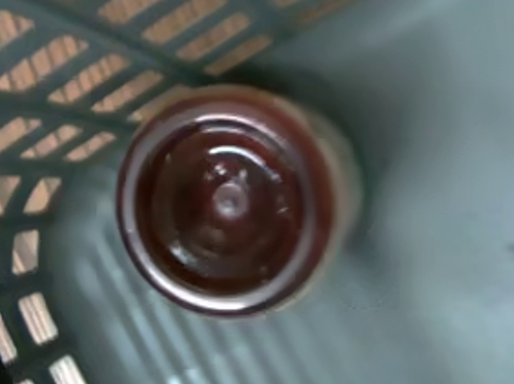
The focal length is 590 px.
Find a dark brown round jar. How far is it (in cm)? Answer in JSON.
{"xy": [205, 181], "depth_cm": 17.5}
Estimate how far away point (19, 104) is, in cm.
17.6
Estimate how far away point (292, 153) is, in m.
0.16
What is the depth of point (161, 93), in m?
0.22
